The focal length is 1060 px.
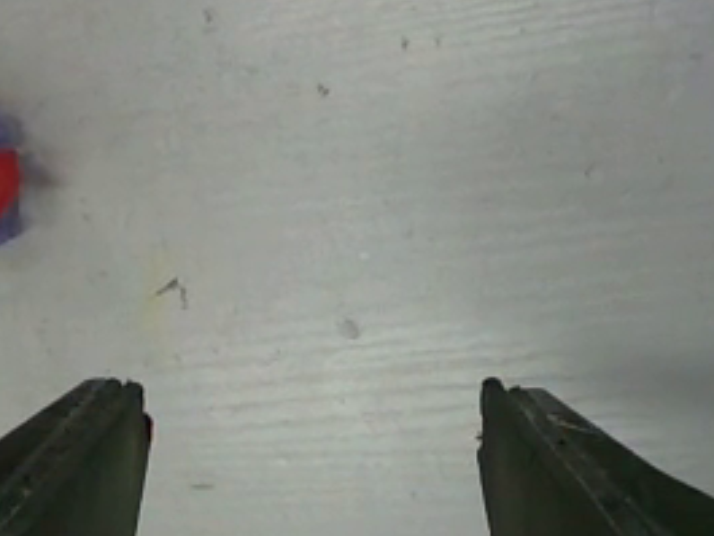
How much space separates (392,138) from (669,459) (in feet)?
0.292

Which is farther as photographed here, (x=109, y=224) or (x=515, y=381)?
(x=109, y=224)

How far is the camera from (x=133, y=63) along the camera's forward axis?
0.248 meters

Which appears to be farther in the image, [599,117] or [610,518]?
[599,117]

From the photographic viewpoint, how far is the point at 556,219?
8.78 inches

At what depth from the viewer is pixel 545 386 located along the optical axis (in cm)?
23.0

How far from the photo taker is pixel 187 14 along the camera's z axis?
241 mm

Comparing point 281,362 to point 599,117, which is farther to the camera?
point 281,362

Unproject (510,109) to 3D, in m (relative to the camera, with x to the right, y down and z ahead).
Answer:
(0.032, -0.033, 0.222)

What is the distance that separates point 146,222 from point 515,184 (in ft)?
0.293

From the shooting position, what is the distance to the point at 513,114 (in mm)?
222

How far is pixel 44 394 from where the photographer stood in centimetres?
27.2

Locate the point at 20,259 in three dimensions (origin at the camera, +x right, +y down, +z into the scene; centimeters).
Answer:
(-8.6, -0.2, 26.8)

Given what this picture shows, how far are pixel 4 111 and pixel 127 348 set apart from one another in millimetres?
67

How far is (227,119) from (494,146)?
0.062 metres

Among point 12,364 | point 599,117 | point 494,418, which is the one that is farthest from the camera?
point 12,364

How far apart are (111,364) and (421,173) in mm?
93

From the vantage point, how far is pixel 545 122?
220 mm

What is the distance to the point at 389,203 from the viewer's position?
234 millimetres

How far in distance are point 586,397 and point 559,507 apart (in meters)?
0.128

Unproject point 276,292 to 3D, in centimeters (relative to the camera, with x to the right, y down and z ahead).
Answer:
(-1.9, 0.5, 24.6)

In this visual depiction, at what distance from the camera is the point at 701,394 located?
0.220 m

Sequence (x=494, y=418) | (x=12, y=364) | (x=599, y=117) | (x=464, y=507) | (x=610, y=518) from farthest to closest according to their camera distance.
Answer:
(x=12, y=364)
(x=464, y=507)
(x=599, y=117)
(x=494, y=418)
(x=610, y=518)
